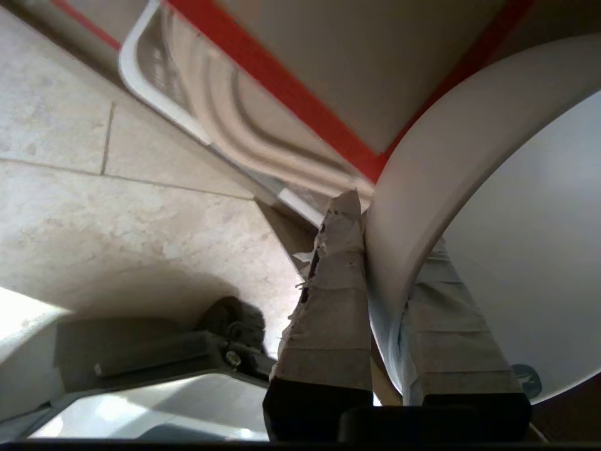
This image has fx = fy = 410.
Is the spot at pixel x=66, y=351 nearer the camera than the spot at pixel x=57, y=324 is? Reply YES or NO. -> YES
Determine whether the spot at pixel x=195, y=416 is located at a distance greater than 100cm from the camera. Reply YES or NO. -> NO
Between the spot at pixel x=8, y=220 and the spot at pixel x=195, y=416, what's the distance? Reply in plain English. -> Straight line: 35.7cm.
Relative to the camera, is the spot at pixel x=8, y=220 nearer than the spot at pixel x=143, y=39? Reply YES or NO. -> NO
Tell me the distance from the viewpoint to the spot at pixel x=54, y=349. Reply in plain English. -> Around 55.0cm.
